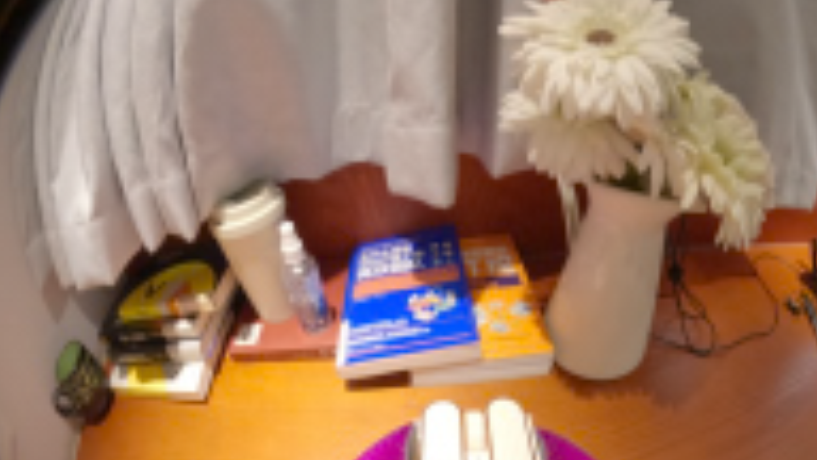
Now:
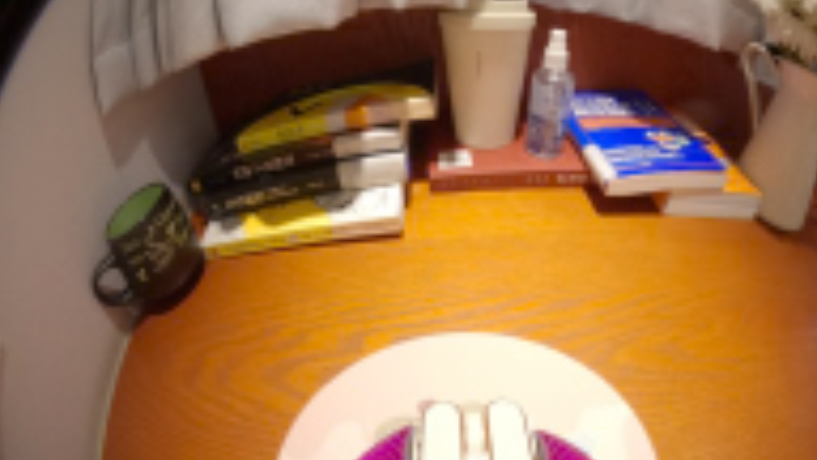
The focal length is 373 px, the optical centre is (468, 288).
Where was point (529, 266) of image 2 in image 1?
[272, 440]
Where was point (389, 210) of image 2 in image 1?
[193, 385]
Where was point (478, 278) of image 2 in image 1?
[238, 446]
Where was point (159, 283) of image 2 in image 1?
[89, 407]
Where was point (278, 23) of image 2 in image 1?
[90, 280]
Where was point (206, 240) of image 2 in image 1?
[111, 382]
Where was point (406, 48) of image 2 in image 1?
hidden
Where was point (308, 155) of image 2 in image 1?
[152, 333]
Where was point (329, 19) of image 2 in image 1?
[109, 279]
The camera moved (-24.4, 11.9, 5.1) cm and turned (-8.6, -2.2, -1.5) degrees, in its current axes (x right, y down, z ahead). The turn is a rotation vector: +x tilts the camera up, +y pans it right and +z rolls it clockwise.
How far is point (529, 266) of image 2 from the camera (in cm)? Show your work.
In image 1: (272, 440)
Lens distortion: too large to triangulate
Depth by eye ≈ 29.9 cm
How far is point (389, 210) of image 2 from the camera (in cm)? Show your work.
In image 1: (193, 385)
Lens distortion: too large to triangulate
Depth by eye ≈ 30.7 cm
